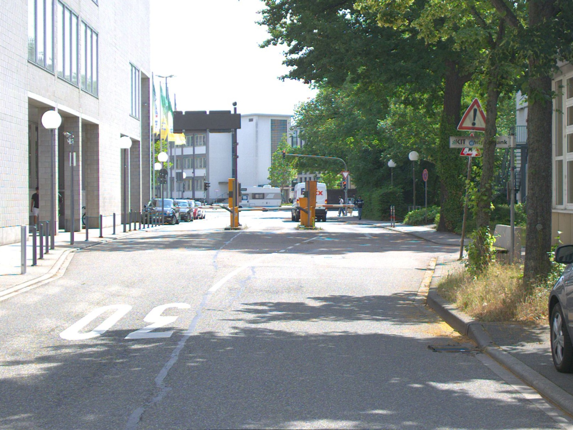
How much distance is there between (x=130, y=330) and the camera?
13.9 meters

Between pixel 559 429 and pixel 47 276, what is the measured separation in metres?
15.5

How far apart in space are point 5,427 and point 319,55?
38383mm

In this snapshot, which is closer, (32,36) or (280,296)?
(280,296)

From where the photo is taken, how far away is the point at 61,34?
45.4m

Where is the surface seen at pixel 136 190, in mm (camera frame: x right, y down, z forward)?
(-8225, -1319, 67315)

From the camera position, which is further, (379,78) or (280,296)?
(379,78)

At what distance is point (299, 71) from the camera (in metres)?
45.9

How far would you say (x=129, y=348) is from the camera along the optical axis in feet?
40.7

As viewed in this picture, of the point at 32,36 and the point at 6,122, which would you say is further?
the point at 32,36

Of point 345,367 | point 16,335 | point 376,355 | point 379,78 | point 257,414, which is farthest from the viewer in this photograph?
point 379,78

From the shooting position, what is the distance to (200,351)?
12.1 metres

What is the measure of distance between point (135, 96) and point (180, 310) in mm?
50074

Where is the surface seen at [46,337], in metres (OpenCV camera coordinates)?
(-2.64, 1.33, 13.47)

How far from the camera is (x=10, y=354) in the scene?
39.6ft

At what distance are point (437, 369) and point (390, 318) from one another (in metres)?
4.26

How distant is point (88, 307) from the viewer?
1700 centimetres

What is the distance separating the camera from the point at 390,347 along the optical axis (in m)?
12.8

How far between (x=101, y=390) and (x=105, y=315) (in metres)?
6.12

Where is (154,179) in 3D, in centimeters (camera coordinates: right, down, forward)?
(-837, -222, 7798)

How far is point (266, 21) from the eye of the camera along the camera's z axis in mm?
52268

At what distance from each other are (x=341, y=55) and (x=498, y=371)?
32.7 meters

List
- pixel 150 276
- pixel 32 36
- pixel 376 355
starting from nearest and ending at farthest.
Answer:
pixel 376 355 < pixel 150 276 < pixel 32 36
